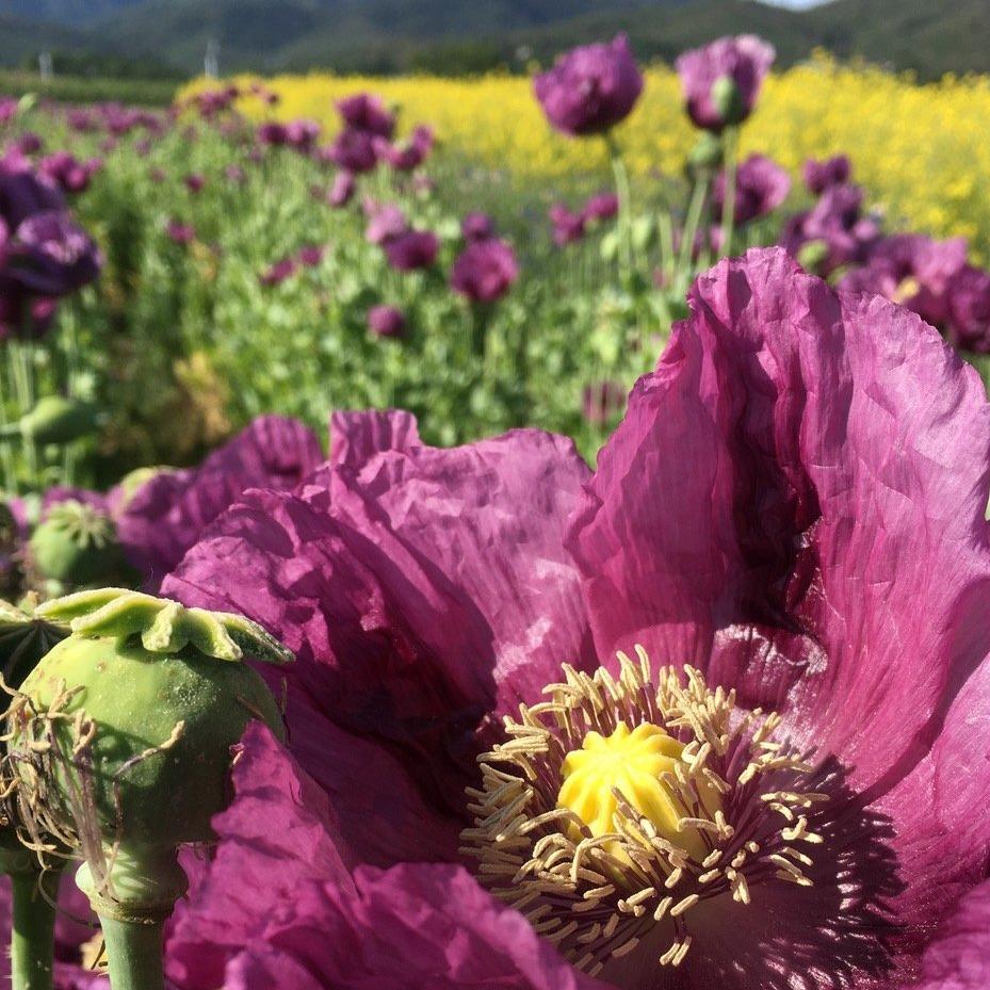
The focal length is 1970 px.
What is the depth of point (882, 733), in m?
0.286
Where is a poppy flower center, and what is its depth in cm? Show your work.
Pixel: (637, 810)
Edge pixels: (465, 845), (813, 768)
Size in the image = √((813 - 465)² + (845 - 768)²) = 356 px
Physical size ≈ 5.1 cm
Distance from the camera = focal length × physical size / size in the image = 1970 × 5.1 / 356 = 28.2 cm
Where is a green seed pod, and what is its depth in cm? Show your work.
Pixel: (76, 545)
Edge pixels: (32, 533), (123, 557)
Size in the image = √((123 - 32)² + (557 - 533)²) = 94 px
Physical size ≈ 2.4 cm
Distance from the camera = focal length × physical size / size in the image = 1970 × 2.4 / 94 = 50.3 cm
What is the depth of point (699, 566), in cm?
30.3
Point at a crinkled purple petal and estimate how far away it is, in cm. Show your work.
Pixel: (409, 606)
Edge pixels: (317, 776), (508, 434)
Size in the image = √((508 - 317)² + (776 - 434)²) = 392 px
Physical size ≈ 5.9 cm
Distance from the camera = focal length × physical size / size in the image = 1970 × 5.9 / 392 = 29.7 cm
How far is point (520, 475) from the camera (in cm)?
30.0
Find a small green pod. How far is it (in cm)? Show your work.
Pixel: (136, 739)
Edge pixels: (101, 914), (165, 601)
Size in the image = √((165 - 101)² + (914 - 601)²) = 319 px
Physical size ≈ 3.7 cm
Distance from the camera = focal length × physical size / size in the image = 1970 × 3.7 / 319 = 22.8 cm
